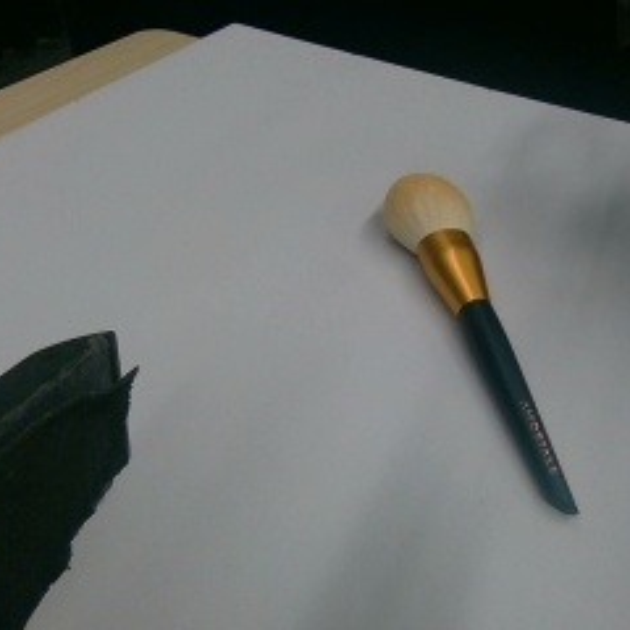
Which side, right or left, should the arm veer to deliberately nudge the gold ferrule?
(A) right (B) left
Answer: (A)
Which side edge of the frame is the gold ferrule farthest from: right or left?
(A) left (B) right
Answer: (A)
